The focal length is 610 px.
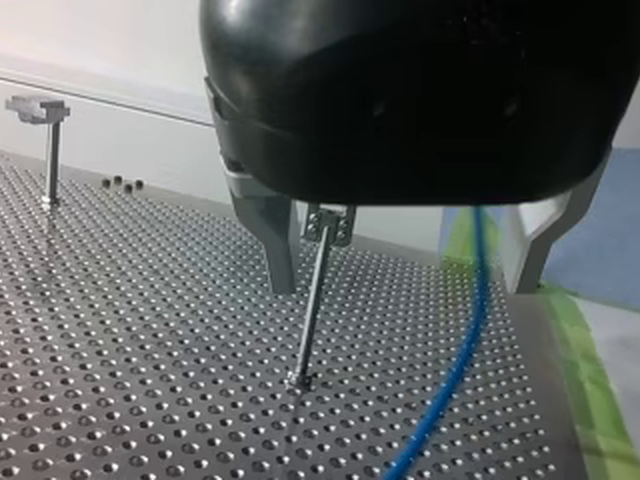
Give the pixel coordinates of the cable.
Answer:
(473, 337)

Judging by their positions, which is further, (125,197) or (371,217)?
(371,217)

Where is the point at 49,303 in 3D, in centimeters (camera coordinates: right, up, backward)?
(-20.4, -4.8, -47.2)

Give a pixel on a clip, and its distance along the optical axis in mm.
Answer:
(329,221), 387 mm

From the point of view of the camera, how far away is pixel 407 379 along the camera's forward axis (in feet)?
1.477

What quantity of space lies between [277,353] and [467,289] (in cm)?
29.9

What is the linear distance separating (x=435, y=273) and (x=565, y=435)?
312 mm

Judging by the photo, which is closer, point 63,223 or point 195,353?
point 195,353

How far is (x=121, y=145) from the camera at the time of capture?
133.0cm

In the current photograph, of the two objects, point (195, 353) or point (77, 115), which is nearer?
point (195, 353)

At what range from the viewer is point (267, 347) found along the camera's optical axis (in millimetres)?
461

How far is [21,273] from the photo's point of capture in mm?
509

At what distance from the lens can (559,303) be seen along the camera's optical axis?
2.263ft

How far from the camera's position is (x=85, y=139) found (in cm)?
134.5

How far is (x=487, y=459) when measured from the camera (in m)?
0.370

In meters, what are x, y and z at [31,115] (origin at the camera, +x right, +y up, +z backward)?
(-0.283, 0.122, -0.621)

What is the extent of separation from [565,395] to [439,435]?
145 millimetres

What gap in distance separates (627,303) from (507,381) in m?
0.490

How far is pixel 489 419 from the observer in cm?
41.6

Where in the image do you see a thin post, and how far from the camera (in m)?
(311, 305), 0.407 m
